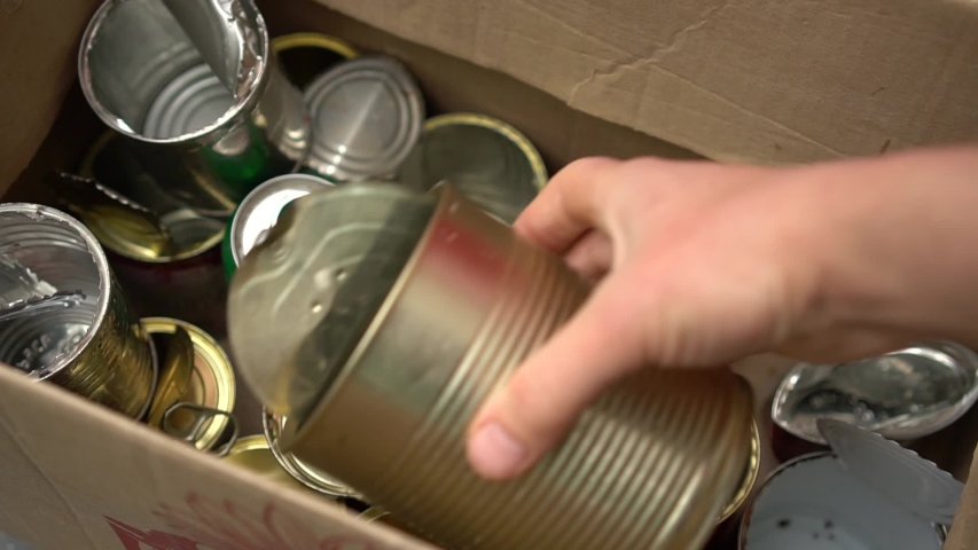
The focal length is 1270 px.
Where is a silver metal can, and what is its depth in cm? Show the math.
Position in the image: (364, 119)
Edge pixels: (331, 180), (393, 60)
Apparent span = √((393 − 331)² + (180 − 60)²) = 135 px
Real span ≈ 6.3 cm
Distance = focal length × real span / apparent span = 1270 × 6.3 / 135 = 59.3 cm
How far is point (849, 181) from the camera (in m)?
0.37
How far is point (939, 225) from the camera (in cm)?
36.4
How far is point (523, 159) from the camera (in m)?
0.58
